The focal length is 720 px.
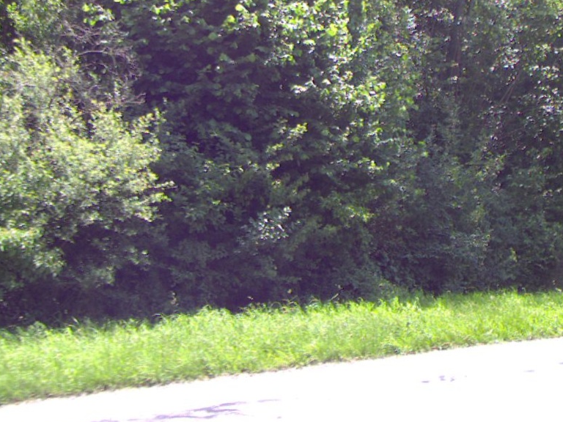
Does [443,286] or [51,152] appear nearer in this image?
[51,152]

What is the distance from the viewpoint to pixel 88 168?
27.7ft

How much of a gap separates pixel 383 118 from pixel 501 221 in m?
4.47

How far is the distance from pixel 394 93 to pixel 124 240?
5771mm

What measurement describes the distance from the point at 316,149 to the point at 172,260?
2.82 m

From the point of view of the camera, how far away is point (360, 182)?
11931 mm

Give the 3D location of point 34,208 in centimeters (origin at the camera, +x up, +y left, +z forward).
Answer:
(3, 306, 862)

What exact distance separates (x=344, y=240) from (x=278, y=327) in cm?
458

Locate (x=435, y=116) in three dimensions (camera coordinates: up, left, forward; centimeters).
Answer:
(204, -339, 1694)

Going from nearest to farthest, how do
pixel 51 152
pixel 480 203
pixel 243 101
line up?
pixel 51 152 → pixel 243 101 → pixel 480 203

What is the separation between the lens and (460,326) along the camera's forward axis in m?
8.95

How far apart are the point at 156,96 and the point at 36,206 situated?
3841 mm

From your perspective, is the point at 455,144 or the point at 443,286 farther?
the point at 455,144

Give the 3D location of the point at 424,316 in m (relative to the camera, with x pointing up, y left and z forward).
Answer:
(-1.30, -1.80, 9.62)

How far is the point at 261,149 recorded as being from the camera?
1303cm

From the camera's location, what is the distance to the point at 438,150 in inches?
593

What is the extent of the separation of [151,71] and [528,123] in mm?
9236

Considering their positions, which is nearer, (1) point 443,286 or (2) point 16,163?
(2) point 16,163

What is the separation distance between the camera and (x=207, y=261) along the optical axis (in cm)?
1116

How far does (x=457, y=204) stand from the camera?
1434 cm

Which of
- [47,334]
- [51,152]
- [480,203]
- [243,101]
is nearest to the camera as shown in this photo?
[47,334]

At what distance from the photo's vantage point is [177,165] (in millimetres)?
10373

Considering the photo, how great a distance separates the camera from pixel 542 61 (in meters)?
19.4
